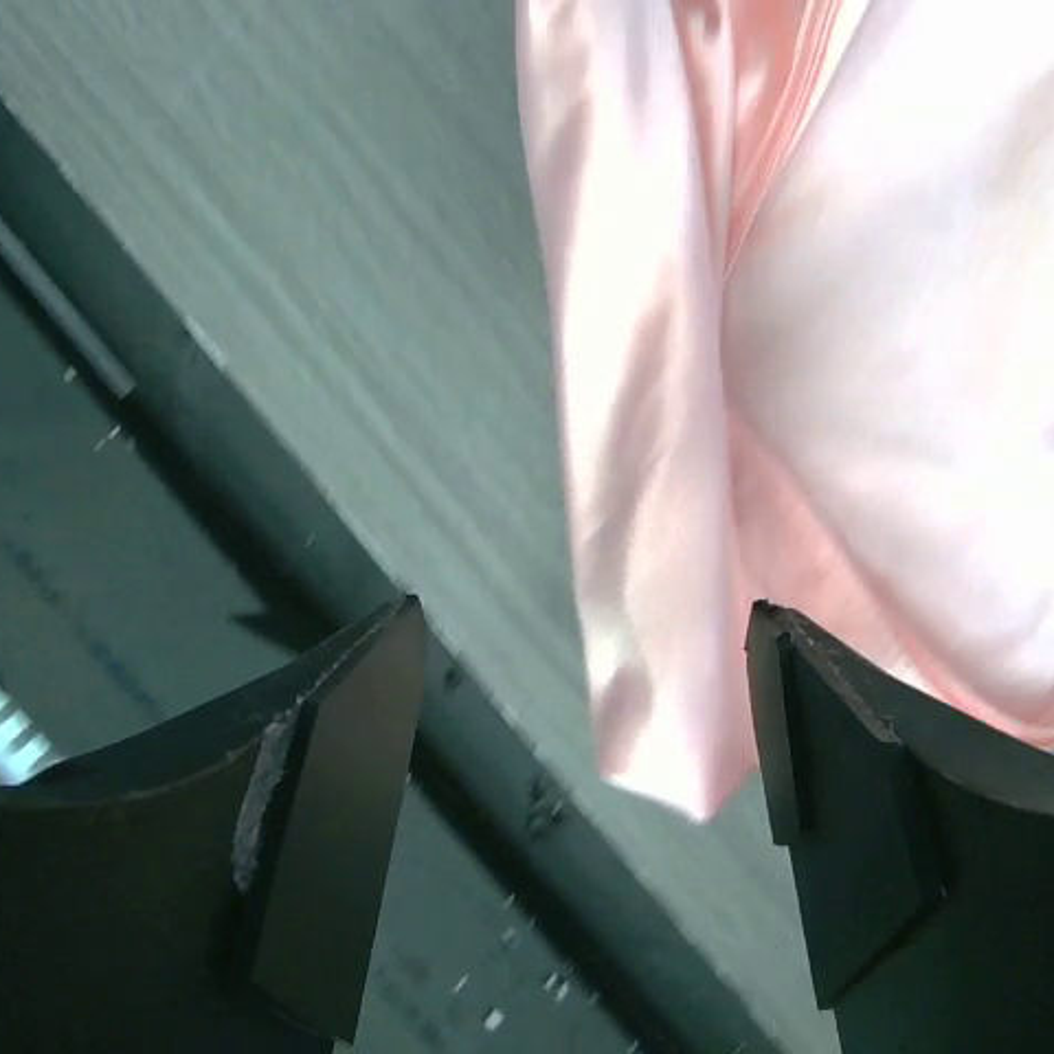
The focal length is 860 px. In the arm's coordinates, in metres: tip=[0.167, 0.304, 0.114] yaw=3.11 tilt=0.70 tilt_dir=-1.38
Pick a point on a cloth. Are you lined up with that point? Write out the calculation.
Cloth: at (923, 284)
Where the gripper would land if it went straight down: (641, 546)
Error right in the picture ≈ 0.068 m
Error up in the picture ≈ 0.065 m
Picture right, in the arm's axes = (cos(yaw), sin(yaw)) = (cos(3.11), sin(3.11)) = (-1.000, 0.032)
Picture up, in the arm's axes = (-sin(yaw), cos(yaw)) = (-0.032, -1.000)
Move = error right * picture right + error up * picture up = 0.068 * (-1.000, 0.032) + 0.065 * (-0.032, -1.000) = (-0.070, -0.063) m
Goal = tip + move = (0.167, 0.304) + (-0.070, -0.063) = (0.097, 0.241) m
Length of the move = sqrt((-0.070)^2 + (-0.063)^2) = 0.094 m
Lined up (within 0.02 m)? 0.094 >= 0.02, so no
